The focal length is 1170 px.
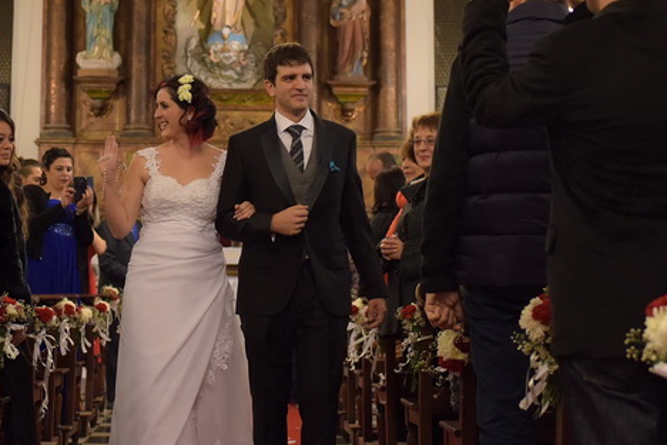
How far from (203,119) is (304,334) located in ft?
3.35

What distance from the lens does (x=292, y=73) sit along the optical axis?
474 centimetres

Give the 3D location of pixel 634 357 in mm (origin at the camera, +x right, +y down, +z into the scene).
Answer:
(616, 273, 2499)

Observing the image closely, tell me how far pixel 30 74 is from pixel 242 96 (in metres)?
2.75

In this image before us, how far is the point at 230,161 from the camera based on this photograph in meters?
4.80

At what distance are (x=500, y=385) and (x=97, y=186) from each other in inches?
415

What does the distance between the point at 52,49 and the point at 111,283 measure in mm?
5603

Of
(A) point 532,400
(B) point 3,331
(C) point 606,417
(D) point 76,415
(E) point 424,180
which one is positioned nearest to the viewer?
(C) point 606,417

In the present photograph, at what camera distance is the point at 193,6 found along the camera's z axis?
14.3 meters

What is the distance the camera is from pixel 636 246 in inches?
103

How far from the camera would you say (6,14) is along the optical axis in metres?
14.6

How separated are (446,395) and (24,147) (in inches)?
416

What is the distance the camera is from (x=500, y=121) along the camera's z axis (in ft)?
9.06

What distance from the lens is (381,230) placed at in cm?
732

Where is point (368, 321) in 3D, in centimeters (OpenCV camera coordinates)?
(13, 39, 468)

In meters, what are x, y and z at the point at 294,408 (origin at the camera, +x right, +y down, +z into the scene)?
(-0.32, 1.47, 9.45)

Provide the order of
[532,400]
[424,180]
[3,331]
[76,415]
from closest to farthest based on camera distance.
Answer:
[532,400] → [3,331] → [424,180] → [76,415]

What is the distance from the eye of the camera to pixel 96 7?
13791 millimetres

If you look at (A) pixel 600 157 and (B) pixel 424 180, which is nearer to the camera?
(A) pixel 600 157

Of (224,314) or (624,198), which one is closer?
(624,198)

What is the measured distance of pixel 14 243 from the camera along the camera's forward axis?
4.71m

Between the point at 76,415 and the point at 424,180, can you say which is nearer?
the point at 424,180

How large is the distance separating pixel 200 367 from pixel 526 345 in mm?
1983
